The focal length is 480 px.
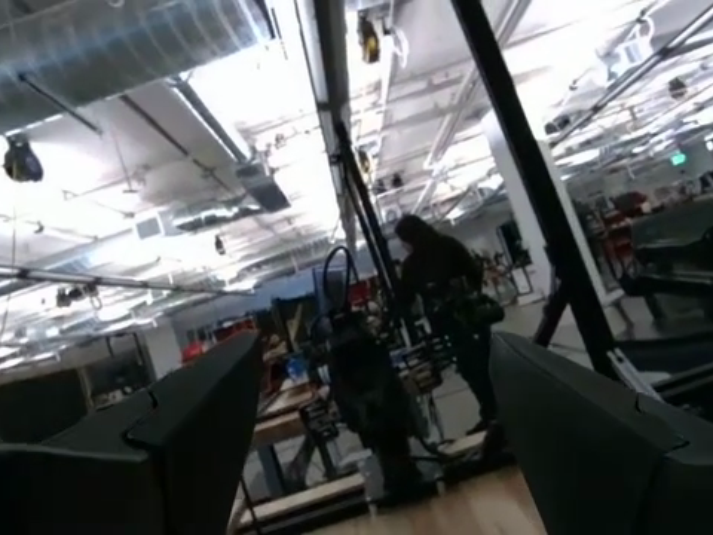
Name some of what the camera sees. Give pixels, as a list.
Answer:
- person (441, 297)

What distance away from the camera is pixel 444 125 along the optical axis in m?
5.16

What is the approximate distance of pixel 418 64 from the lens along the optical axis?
423.0cm

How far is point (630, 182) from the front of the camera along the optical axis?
16.342 feet

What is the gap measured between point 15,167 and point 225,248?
2.41 m

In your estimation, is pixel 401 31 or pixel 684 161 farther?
pixel 684 161

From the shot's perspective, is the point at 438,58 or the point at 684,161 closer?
the point at 438,58

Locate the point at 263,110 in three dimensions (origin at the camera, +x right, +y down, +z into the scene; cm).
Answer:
(-75.8, -127.4, 389.3)

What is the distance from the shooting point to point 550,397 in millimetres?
82

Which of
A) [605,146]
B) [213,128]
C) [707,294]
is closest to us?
[707,294]

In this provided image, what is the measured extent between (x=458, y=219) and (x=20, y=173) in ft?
13.21

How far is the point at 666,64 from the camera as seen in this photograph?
4.76 metres

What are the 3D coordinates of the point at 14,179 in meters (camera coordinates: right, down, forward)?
(-2.405, -0.621, 3.276)

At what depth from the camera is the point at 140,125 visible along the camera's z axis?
11.964 ft

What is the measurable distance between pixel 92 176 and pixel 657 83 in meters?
5.47

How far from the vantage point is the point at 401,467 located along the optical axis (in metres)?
0.75

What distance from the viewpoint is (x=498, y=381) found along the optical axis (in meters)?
0.10

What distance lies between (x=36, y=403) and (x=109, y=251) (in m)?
1.85
